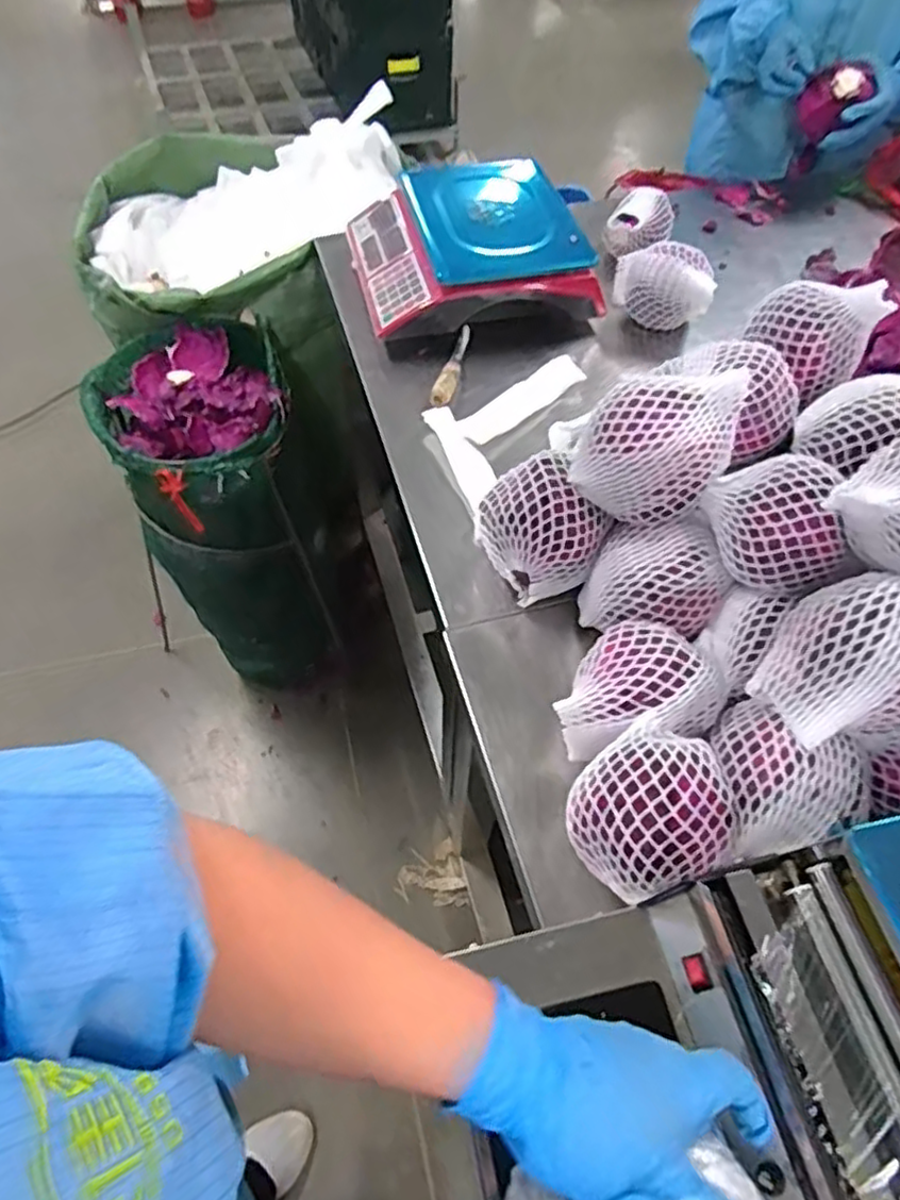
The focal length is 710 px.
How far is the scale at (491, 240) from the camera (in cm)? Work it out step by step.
Edge pixels: (350, 253), (597, 253)
True size ≈ 36.3 cm
Apparent size = 597 - 350 = 247 px
Depth = focal length × true size / apparent size = 710 × 36.3 / 247 = 104.3 cm
